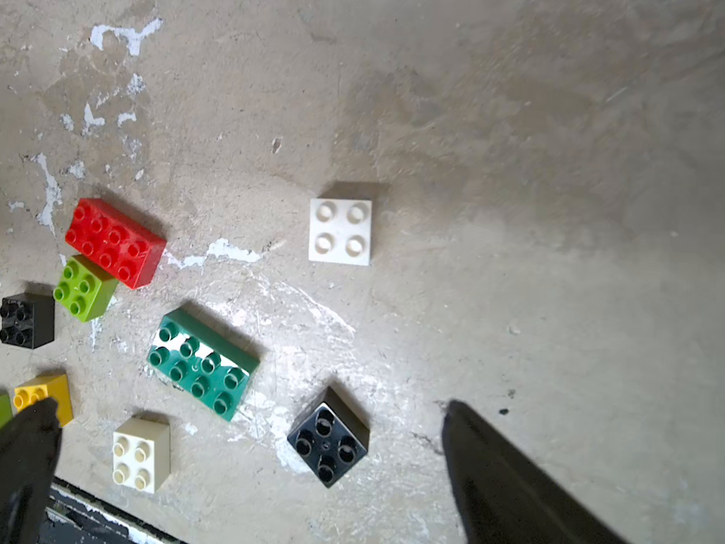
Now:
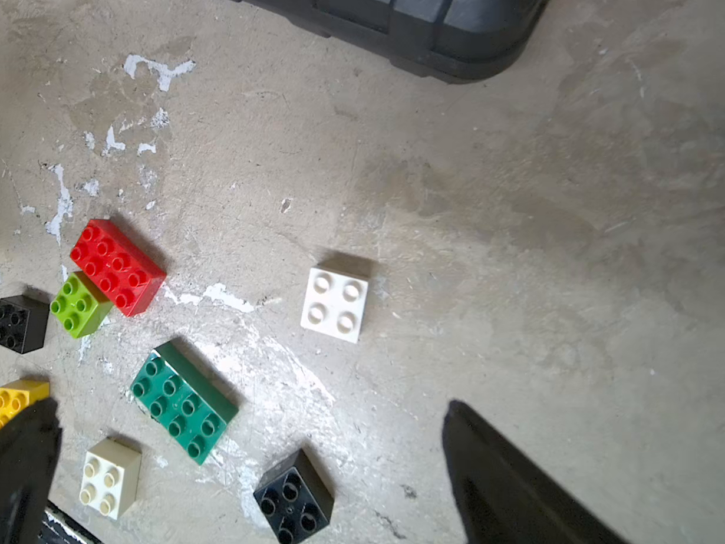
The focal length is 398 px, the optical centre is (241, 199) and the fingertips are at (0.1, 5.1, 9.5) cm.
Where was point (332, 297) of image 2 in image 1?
[337, 223]
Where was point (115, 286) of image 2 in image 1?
[115, 260]
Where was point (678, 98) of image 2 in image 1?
out of view
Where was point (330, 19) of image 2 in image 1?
out of view
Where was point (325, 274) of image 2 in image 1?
[326, 202]
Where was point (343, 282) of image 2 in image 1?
[346, 206]
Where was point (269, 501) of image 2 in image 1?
[304, 441]
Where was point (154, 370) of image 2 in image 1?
[168, 335]
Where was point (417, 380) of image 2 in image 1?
[436, 293]
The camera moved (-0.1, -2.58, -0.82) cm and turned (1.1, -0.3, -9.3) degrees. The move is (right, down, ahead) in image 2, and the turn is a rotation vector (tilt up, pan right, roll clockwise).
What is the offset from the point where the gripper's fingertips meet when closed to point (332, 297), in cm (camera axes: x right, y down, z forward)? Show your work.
Same point in image 1: (337, 223)
Lens distortion: small, but non-square pixels can throw off triangulation
Estimated depth: about 21.9 cm
Right of the camera: about 5.0 cm
Down from the camera: about 5.0 cm
Offset = (right, down, depth) - fingertips = (5.0, 5.0, 21.9) - (0.1, 5.1, 9.5) = (4.9, -0.1, 12.4) cm
Is that point where the fingertips would close? no
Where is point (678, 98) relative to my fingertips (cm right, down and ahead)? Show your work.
Same point in image 1: out of view, so can't triangulate
Estimated depth: about 19.0 cm
Right of the camera: about 20.9 cm
Down from the camera: about -4.5 cm
Offset = (right, down, depth) - fingertips = (20.9, -4.5, 19.0) - (0.1, 5.1, 9.5) = (20.8, -9.6, 9.5) cm
Is that point where the fingertips would close? no
